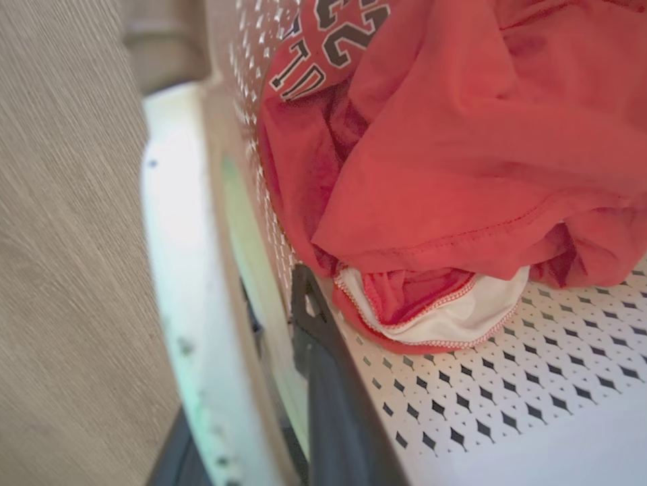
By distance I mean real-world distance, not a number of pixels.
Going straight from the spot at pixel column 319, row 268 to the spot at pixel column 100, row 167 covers 23.4 centimeters.
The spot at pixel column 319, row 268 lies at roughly 16.9 centimeters from the camera.
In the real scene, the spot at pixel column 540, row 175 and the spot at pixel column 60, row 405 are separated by 50.3 centimeters, point to point.
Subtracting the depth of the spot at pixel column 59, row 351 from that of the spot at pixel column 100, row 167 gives -5.9 centimeters.
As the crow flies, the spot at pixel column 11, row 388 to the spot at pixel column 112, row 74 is 37.1 centimeters.
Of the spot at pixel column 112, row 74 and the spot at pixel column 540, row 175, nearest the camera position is the spot at pixel column 540, row 175.
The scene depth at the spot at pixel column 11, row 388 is 33.6 centimeters.
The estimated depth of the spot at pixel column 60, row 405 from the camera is 35.6 centimeters.
